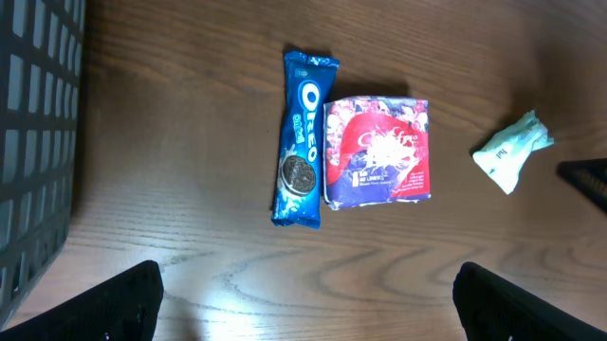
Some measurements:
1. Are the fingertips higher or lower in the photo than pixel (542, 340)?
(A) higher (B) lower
A
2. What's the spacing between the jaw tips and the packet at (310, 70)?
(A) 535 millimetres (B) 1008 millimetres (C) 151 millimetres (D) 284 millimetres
D
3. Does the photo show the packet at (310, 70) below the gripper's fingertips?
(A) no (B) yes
A
